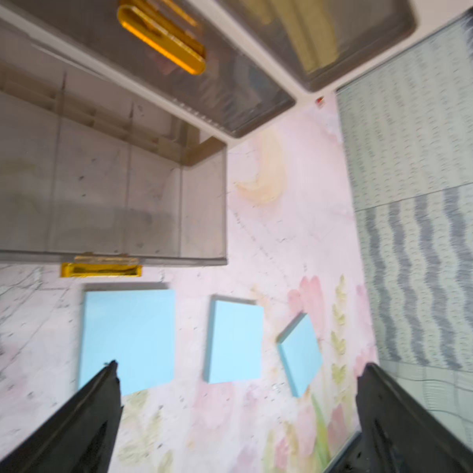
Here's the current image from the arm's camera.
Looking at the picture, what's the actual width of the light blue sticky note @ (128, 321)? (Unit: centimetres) That'd be about 7.6 cm.
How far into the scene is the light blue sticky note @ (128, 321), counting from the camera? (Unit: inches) It's 8.8 in away.
